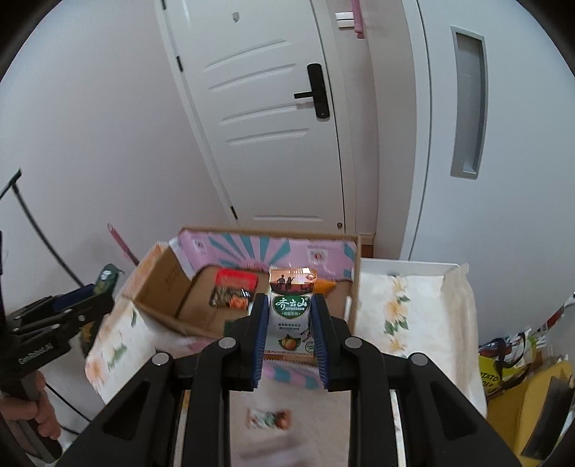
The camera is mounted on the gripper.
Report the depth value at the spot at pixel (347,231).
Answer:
135.2 cm
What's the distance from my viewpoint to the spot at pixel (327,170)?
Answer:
109.6 cm
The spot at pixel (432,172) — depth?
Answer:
22.8 cm
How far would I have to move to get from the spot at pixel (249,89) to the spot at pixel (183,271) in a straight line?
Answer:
94.7 cm
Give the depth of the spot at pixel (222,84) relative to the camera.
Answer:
86.5 cm
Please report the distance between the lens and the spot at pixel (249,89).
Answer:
87.0 cm
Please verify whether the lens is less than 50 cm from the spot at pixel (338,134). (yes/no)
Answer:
No
